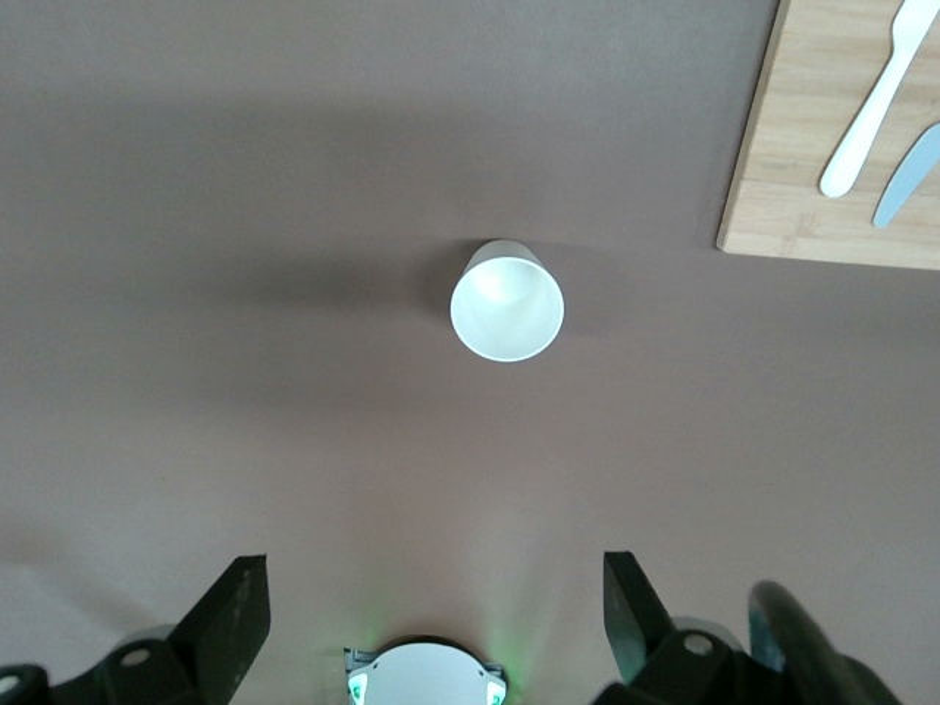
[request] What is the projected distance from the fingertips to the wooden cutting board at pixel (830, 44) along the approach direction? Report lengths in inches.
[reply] 9.1 inches.
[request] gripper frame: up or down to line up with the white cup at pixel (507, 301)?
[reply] Up.
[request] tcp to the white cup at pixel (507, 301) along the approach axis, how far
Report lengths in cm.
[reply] 30.1 centimeters.
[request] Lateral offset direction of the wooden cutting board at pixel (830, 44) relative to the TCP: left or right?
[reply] Right.
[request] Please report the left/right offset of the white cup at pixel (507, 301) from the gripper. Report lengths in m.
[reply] Right by 0.041 meters.
